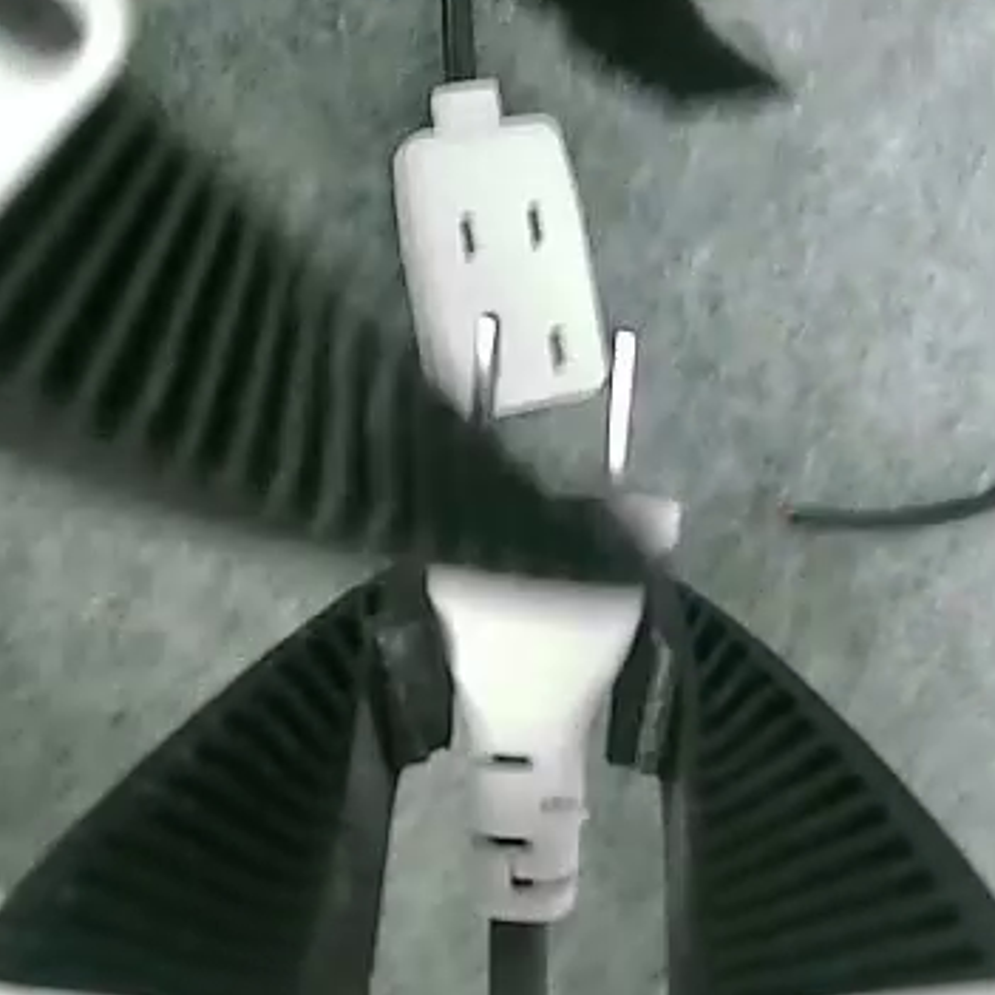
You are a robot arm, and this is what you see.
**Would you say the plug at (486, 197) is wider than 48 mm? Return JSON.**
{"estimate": false}

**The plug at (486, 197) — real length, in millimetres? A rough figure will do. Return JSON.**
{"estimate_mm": 64}

